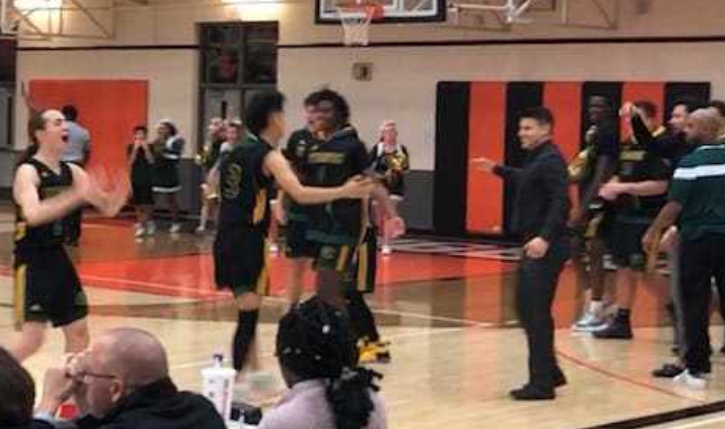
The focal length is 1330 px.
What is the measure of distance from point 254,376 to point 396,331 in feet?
10.1

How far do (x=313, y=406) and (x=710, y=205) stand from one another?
207 inches

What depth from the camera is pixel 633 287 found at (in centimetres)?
1017

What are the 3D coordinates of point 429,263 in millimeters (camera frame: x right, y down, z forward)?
(802, 588, 15880)

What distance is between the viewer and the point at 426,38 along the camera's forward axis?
19309 mm

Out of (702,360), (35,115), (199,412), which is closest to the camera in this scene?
(199,412)

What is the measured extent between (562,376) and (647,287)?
2.32m

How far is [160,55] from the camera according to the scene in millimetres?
22465

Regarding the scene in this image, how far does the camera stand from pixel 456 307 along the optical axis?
12055 mm

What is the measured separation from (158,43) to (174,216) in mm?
4094

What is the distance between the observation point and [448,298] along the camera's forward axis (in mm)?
12705

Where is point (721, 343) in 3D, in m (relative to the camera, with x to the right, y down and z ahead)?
(2.77, 1.00, 10.23)

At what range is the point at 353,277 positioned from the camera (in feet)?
28.3

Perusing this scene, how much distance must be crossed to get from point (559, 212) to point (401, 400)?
1.44 metres

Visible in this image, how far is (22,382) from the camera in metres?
2.76

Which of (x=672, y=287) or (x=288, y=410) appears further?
(x=672, y=287)

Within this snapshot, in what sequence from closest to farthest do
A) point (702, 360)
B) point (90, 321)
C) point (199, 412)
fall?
point (199, 412), point (702, 360), point (90, 321)

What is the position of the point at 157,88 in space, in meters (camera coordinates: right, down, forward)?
(-3.44, -2.11, 22.51)

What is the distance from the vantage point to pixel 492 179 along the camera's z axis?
18.7 metres

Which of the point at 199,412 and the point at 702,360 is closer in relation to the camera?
the point at 199,412

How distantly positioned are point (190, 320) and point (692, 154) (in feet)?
14.5

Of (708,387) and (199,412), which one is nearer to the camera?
(199,412)

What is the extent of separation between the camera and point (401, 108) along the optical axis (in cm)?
1965
